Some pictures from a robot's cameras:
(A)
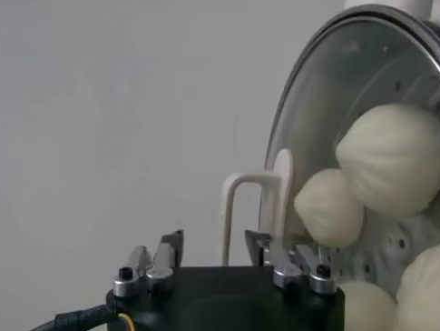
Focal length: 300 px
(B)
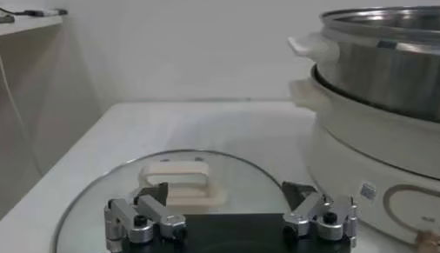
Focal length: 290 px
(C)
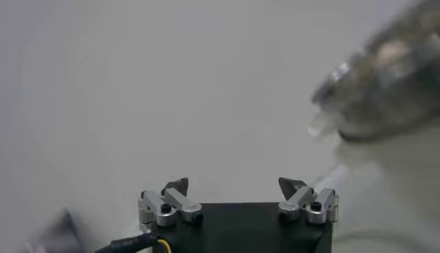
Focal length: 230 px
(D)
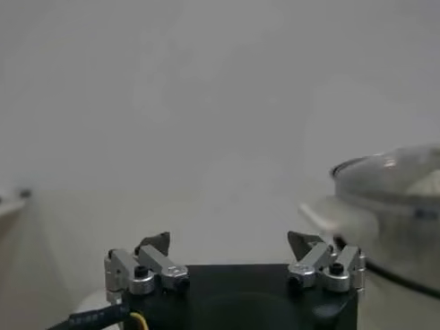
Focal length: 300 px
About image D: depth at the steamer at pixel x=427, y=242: 20.3 cm
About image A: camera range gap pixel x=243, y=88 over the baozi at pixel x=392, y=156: 32.0 cm
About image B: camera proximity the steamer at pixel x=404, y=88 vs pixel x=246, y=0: The steamer at pixel x=404, y=88
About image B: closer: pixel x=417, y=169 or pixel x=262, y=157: Pixel x=417, y=169
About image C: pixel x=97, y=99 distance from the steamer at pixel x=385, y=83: 76.4 cm
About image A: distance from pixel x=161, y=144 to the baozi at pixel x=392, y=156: 38.5 cm
